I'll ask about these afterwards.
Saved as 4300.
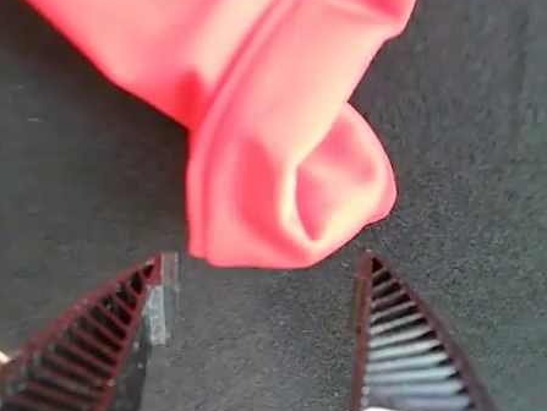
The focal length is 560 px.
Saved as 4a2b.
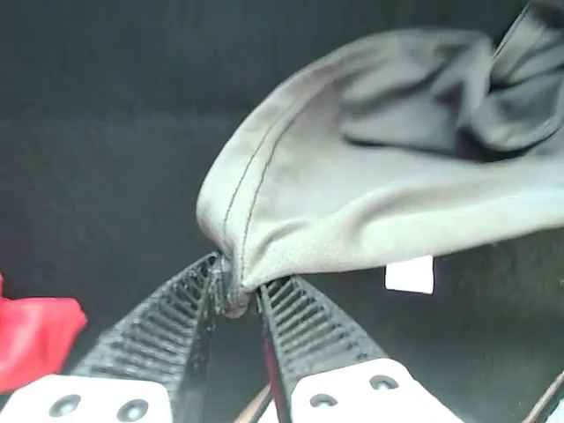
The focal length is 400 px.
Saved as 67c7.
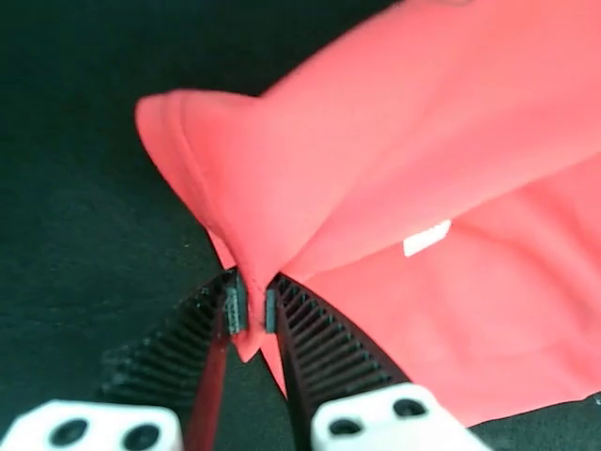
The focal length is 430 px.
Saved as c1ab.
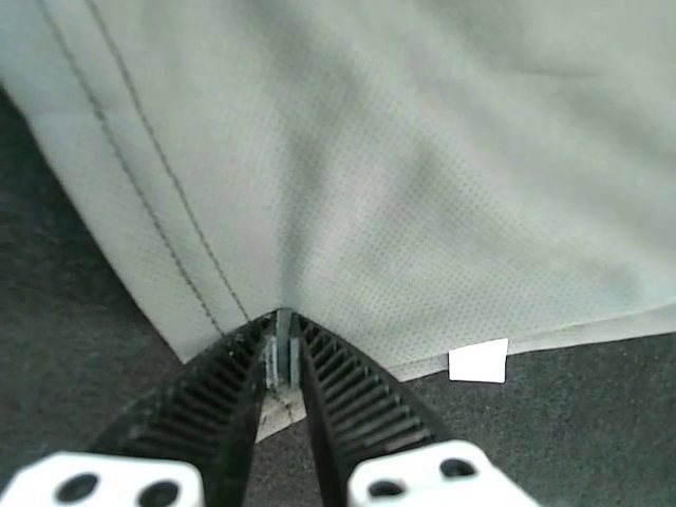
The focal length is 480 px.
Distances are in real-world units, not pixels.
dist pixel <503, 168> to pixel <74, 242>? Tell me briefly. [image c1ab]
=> approx 4.7 inches
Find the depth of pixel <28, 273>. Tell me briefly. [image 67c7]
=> Somewhere near 6.6 inches.
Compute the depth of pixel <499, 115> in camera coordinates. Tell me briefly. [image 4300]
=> It's roughly 7.0 inches from the lens.
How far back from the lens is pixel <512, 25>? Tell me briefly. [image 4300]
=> The depth is 6.6 inches.
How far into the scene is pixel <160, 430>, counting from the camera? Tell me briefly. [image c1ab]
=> Its depth is about 3.8 inches.
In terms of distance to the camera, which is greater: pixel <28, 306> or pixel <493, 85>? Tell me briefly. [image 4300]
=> Probably pixel <28, 306>.
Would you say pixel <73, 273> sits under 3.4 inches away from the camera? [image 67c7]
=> no
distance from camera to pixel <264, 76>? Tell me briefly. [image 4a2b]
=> Depth: 11.9 inches.
